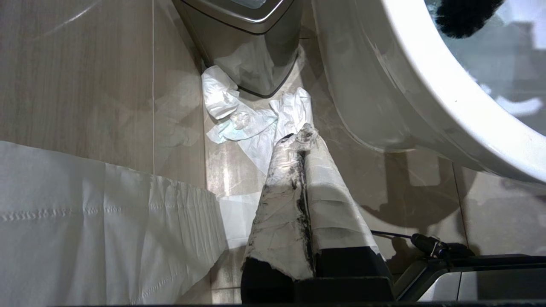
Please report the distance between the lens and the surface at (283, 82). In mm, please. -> 720 mm
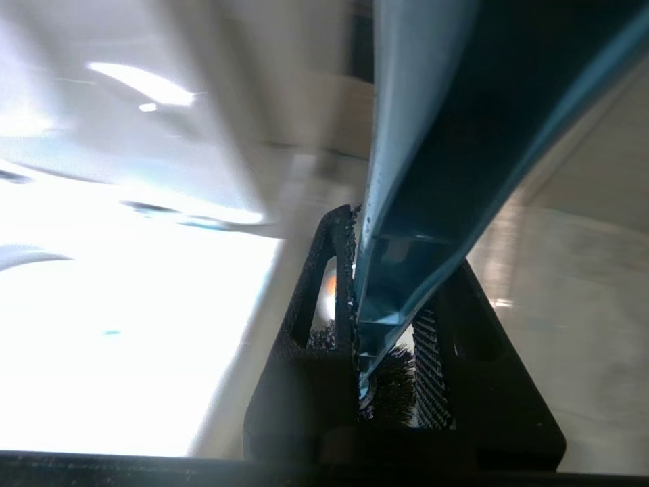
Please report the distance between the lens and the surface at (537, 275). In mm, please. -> 775 mm
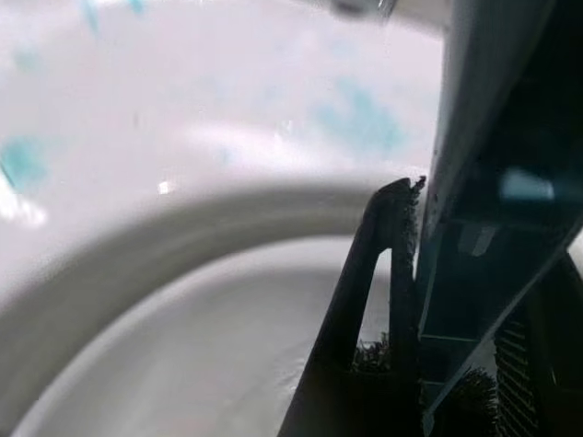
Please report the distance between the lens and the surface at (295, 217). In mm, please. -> 221 mm
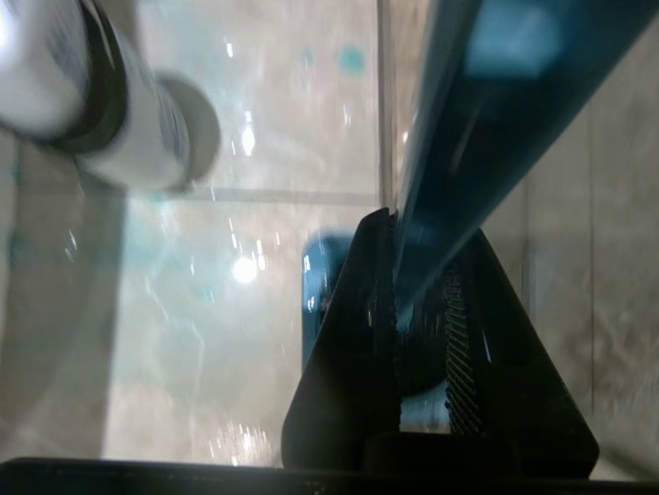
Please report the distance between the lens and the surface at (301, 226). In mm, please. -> 371 mm
